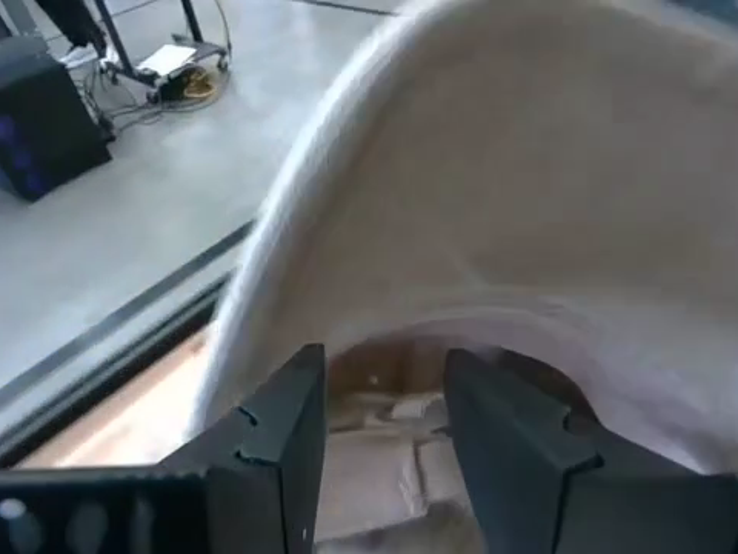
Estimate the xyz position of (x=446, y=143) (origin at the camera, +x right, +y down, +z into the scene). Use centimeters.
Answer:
(1.9, -3.2, 12.2)

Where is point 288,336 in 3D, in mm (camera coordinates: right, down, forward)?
(-20, 15, 124)

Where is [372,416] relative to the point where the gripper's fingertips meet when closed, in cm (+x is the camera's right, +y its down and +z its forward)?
(-0.4, 2.7, 5.8)

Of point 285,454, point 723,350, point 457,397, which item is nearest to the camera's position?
point 285,454

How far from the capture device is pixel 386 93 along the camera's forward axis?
10.7 centimetres

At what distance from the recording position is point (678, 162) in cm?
12.7

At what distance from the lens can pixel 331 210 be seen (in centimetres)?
11.7

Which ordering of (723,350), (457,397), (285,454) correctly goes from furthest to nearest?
(723,350) → (457,397) → (285,454)

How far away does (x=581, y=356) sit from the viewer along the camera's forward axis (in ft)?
0.503

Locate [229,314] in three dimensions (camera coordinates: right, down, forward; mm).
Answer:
(-32, 9, 113)

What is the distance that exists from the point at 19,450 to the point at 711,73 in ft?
1.444

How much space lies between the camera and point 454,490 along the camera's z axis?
0.158 meters

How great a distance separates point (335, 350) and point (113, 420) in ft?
1.007

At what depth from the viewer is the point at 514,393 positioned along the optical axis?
0.083 m

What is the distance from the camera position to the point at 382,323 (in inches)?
5.45

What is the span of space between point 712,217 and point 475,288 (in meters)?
0.061

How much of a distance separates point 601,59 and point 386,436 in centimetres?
12.4

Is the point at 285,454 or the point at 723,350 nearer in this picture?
the point at 285,454

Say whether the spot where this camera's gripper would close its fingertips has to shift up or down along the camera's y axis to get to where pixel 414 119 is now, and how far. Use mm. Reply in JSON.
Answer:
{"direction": "up", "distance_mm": 57}

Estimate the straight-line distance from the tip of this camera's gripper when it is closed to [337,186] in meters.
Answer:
0.043

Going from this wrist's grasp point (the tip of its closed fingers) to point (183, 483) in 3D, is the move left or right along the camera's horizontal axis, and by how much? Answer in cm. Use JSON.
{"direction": "left", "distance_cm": 1.8}

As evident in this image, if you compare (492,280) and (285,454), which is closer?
(285,454)

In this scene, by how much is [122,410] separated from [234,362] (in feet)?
1.028

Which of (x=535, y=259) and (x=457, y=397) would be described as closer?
(x=457, y=397)

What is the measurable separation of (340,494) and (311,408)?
9.0 centimetres

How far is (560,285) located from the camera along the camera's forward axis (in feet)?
0.467

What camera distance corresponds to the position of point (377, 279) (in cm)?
13.4
